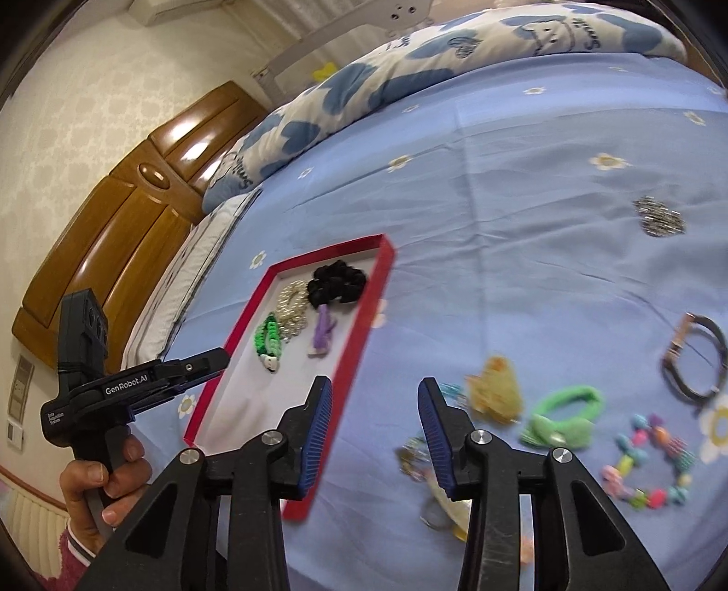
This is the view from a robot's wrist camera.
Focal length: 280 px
Input: Report the depth value at the wooden headboard seen at (134,216).
(a) 148 cm (b) 49 cm (c) 85 cm
Output: (c) 85 cm
Input: Report the depth value at the spot at (203,440).
(a) 29 cm (b) 121 cm (c) 248 cm (d) 59 cm
Output: (a) 29 cm
Input: Report the depth value at the spot at (210,437).
(a) 16 cm (b) 9 cm (c) 29 cm (d) 5 cm
Output: (c) 29 cm
Input: Report the depth value at the spot at (235,423).
(a) 13 cm (b) 19 cm (c) 28 cm
Output: (c) 28 cm
